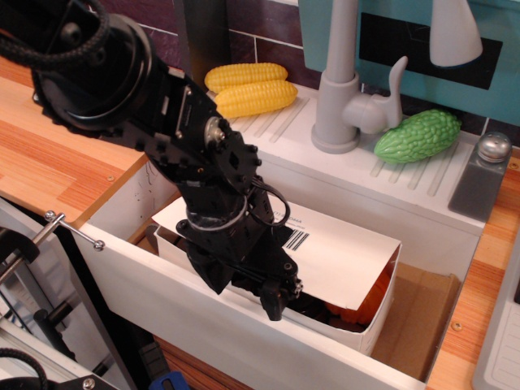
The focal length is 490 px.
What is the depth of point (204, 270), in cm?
37.5
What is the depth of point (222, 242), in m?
0.32
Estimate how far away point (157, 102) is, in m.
0.23
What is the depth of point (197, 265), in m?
0.37
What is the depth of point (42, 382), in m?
0.26
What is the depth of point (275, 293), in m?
0.34
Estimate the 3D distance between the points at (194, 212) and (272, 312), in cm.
10.4
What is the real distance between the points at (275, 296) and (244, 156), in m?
0.10
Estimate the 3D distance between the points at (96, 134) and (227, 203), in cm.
9.1
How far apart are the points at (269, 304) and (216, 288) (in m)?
0.06
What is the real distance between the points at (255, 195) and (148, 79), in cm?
14.6
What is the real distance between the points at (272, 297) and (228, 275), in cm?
7.9
